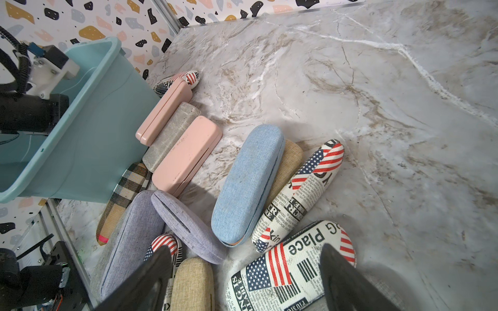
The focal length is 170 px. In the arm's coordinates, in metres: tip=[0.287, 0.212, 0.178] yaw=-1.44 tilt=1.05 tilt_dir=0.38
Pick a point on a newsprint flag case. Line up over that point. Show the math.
Newsprint flag case: at (285, 271)
Going straight down, the gripper lands at: (290, 259)
Offset right in the picture ≈ -0.008 m
Offset up in the picture ≈ -0.011 m
Picture right, in the arm's axes = (cos(yaw), sin(yaw)) = (cos(-1.44), sin(-1.44)) = (0.130, -0.991)
Picture up, in the arm's axes = (-sin(yaw), cos(yaw)) = (0.991, 0.130)
Move = offset right * picture right + offset up * picture up = -0.008 * (0.130, -0.991) + (-0.011) * (0.991, 0.130) = (-0.012, 0.006) m
New position = tip + move = (0.287, 0.212) + (-0.012, 0.006) = (0.275, 0.218) m
Length of the move = sqrt((-0.012)^2 + 0.006^2) = 0.013 m
Lined up already (within 0.02 m)? 0.013 < 0.02, so yes
